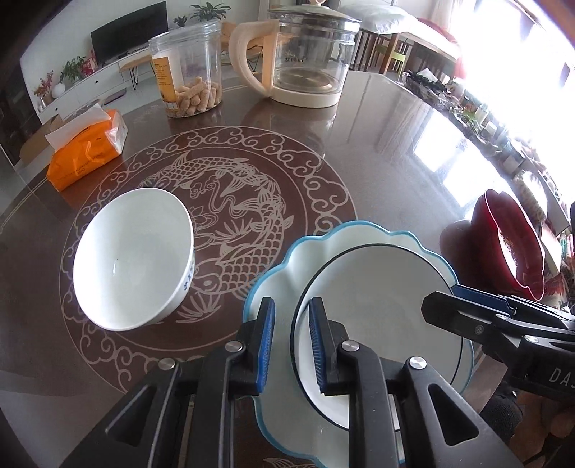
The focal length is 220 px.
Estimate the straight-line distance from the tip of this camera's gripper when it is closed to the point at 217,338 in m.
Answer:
0.074

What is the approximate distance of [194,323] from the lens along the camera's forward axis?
16.1cm

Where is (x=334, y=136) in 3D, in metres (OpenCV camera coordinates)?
(0.062, -0.160, 0.287)

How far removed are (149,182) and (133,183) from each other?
27 millimetres

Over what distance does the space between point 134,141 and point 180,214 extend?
0.250 meters

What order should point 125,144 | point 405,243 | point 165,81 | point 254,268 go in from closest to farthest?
point 405,243 < point 254,268 < point 165,81 < point 125,144

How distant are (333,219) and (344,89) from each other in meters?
0.365

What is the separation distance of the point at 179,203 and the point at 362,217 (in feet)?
0.577

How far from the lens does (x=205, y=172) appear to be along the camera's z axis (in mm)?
232

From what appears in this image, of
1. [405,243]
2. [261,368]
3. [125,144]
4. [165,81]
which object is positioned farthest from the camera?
[125,144]

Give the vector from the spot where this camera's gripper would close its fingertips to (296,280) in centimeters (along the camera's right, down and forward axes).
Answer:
(0.4, -1.4, 1.1)

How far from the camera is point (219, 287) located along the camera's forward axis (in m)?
0.177

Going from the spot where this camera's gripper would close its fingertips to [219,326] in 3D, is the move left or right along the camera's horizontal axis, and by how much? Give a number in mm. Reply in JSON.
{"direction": "left", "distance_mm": 57}

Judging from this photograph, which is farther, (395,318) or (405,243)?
(405,243)

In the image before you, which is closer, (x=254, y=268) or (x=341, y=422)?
(x=341, y=422)

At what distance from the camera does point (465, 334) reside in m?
0.082

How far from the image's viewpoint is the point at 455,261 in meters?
0.214

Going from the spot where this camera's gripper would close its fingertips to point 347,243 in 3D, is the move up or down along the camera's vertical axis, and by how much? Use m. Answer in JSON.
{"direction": "up", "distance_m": 0.038}

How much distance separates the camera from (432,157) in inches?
12.08

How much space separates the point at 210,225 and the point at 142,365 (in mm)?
146

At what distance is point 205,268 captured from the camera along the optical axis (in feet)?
0.602

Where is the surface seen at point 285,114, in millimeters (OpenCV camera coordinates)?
(-9, -208, 303)

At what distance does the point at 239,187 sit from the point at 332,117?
21.2 centimetres

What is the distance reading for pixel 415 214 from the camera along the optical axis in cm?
23.8

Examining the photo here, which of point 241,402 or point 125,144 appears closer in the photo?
point 241,402

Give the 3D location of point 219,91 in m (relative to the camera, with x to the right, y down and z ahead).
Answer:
(-0.119, -0.260, 0.288)

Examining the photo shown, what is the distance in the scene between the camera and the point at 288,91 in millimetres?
295
